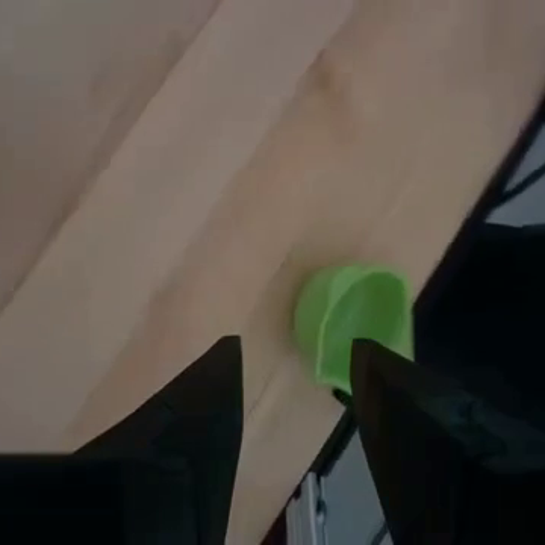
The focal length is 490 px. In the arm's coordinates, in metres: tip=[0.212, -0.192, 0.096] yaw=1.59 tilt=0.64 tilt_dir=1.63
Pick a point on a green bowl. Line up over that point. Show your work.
Green bowl: at (355, 295)
Spot straight below the gripper: (123, 258)
Gap right in the picture ≈ 0.116 m
Gap up in the picture ≈ -0.038 m
Picture right, in the arm's axes = (cos(yaw), sin(yaw)) = (cos(1.59), sin(1.59)) = (-0.019, 1.000)
Picture up, in the arm's axes = (-sin(yaw), cos(yaw)) = (-1.000, -0.019)
Move = gap right × picture right + gap up × picture up = 0.116 × (-0.019, 1.000) + (-0.038) × (-1.000, -0.019) = (0.036, 0.117) m
Goal = tip + move = (0.212, -0.192) + (0.036, 0.117) = (0.248, -0.075) m
Distance to move = √(0.036² + 0.117²) = 0.122 m
Lined up before the move (within 0.02 m)? 0.122 ≥ 0.02, so no
